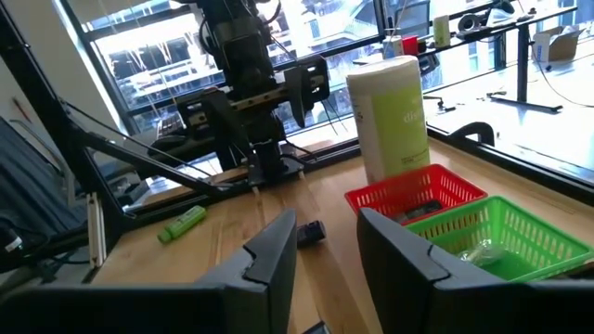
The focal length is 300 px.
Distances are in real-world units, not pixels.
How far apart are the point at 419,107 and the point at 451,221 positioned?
0.562 ft

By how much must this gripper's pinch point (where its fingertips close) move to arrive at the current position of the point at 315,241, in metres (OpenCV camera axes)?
(0.008, 0.093, 0.338)

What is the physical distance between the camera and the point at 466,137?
0.595 meters

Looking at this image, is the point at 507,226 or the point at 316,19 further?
the point at 316,19

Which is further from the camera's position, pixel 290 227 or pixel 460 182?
pixel 460 182

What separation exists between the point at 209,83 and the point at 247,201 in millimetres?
2706

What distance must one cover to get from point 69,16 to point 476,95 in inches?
159.63

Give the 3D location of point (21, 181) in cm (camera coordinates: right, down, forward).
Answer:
(-204.5, 11.0, 216.3)

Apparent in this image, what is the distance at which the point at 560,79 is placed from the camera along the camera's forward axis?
3.056 m

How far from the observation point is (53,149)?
8.014 feet

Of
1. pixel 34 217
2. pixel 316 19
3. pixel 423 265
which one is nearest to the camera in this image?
pixel 423 265

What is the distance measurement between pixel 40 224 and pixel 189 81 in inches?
67.43

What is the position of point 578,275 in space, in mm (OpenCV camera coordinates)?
(229, 90, 247)

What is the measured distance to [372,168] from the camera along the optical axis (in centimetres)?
47.6

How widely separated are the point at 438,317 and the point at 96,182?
2.294 ft

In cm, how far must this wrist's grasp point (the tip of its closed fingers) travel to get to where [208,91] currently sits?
28.2

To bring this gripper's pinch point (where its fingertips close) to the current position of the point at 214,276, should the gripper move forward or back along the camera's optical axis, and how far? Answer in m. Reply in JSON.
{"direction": "back", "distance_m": 0.049}

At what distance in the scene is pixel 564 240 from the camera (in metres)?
0.272

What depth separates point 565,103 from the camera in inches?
99.34

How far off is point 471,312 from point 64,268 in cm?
288.3

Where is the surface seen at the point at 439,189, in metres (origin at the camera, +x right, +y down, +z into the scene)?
(0.203, 0.035, 0.447)

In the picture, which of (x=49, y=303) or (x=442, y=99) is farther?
(x=442, y=99)

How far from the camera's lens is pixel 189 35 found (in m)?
2.865

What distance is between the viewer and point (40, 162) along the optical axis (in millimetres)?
2419

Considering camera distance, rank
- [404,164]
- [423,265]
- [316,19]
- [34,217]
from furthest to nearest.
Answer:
[316,19] → [34,217] → [404,164] → [423,265]

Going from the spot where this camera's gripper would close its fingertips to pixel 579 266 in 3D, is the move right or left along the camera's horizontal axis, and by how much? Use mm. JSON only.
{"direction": "right", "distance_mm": 221}

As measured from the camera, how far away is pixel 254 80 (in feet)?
1.209
